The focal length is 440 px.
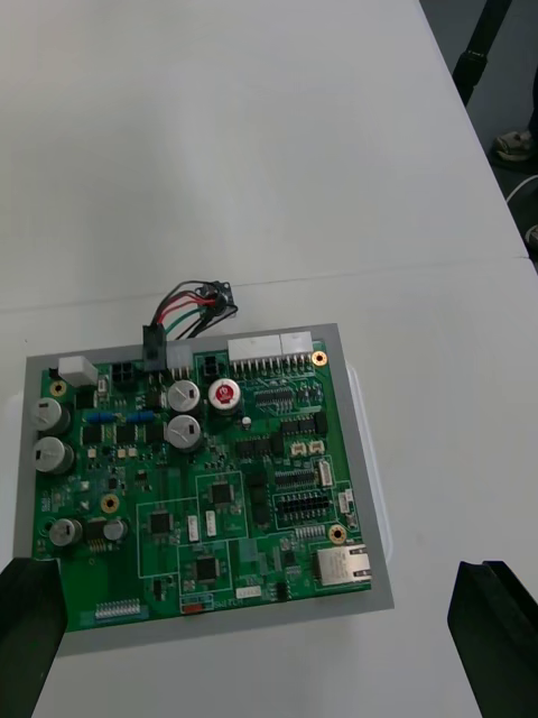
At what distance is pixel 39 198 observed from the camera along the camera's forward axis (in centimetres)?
49.5

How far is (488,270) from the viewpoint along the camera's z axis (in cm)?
46.1

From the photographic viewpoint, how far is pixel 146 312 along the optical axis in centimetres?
43.7

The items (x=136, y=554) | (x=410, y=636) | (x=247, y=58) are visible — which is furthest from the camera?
(x=247, y=58)

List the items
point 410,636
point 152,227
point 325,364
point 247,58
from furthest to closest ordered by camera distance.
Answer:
point 247,58 → point 152,227 → point 410,636 → point 325,364

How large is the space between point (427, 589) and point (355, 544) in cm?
16.1

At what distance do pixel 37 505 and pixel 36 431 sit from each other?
0.04 metres

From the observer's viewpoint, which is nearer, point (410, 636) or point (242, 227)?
point (410, 636)

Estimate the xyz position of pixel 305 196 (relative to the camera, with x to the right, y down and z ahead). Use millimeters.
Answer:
(48, -185, 499)

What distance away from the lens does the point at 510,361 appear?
419 mm

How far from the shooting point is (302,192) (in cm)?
50.2

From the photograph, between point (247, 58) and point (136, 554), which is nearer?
point (136, 554)

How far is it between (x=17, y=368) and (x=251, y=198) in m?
0.30

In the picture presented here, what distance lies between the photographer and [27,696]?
83mm

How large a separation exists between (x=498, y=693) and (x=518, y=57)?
2.23 metres

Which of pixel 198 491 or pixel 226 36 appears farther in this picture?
pixel 226 36

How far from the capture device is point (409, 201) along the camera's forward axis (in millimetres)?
497

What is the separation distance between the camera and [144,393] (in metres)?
0.26

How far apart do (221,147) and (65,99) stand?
220 mm

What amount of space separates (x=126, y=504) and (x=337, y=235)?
356mm

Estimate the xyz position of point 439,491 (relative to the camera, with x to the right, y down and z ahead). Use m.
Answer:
(0.151, 0.112, 0.372)

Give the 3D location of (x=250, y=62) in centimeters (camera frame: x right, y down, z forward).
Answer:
(-1.7, -40.3, 59.0)

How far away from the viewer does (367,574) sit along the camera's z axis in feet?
0.71
